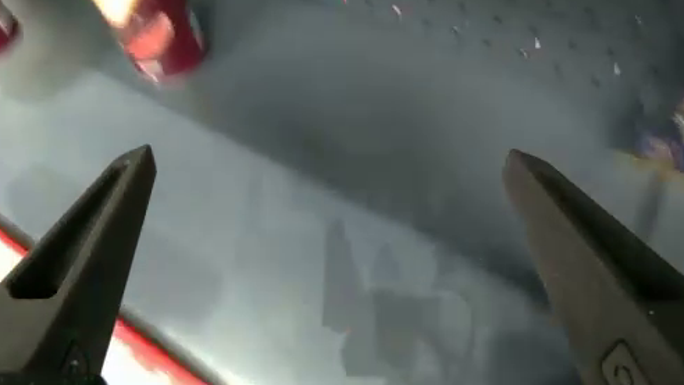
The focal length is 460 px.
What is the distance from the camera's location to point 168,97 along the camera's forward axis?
1.227 feet

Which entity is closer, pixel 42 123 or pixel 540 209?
pixel 540 209

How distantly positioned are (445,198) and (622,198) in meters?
0.121

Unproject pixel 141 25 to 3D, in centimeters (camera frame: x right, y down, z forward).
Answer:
(-14.3, -11.9, 30.8)

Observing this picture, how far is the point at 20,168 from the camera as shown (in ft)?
1.115

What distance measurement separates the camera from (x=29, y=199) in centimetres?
32.7

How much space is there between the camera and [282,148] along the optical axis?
0.352 m

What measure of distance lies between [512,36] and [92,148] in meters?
0.347

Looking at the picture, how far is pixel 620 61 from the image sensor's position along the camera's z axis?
1.137 feet

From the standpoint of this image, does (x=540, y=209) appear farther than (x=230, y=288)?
No

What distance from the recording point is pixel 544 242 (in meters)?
0.106

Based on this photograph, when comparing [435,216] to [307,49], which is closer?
[435,216]

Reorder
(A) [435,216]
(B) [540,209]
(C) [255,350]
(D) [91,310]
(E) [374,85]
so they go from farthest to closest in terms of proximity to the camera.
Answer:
1. (E) [374,85]
2. (A) [435,216]
3. (C) [255,350]
4. (B) [540,209]
5. (D) [91,310]

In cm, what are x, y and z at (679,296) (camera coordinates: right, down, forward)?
(5.6, 1.7, 8.1)

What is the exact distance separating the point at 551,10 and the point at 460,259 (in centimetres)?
19.4

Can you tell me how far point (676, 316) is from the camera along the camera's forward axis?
76 mm

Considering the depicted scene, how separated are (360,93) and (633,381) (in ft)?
1.053

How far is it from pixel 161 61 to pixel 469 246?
26.8 centimetres

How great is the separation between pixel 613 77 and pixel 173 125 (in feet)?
1.116

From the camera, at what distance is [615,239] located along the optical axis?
92mm

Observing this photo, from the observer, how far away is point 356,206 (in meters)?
0.330

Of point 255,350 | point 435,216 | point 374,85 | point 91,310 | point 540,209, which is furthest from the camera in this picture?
point 374,85

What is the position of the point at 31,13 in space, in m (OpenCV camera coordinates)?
(-0.313, -0.181, 0.422)
